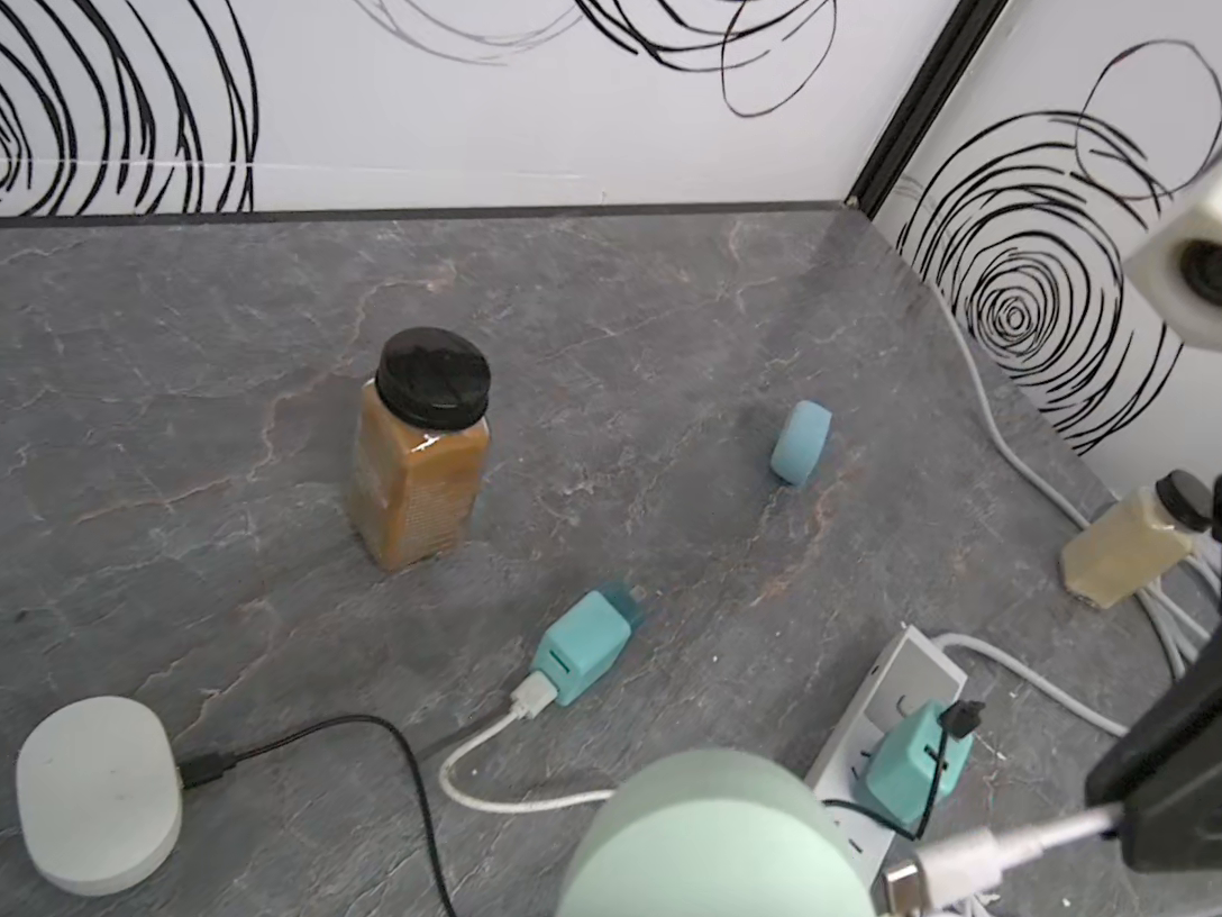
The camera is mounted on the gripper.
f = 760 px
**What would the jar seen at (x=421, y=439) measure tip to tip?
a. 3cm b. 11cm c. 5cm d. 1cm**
b. 11cm

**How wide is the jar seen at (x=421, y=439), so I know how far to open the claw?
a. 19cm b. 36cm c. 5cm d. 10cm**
c. 5cm

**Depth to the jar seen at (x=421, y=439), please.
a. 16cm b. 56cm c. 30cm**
c. 30cm

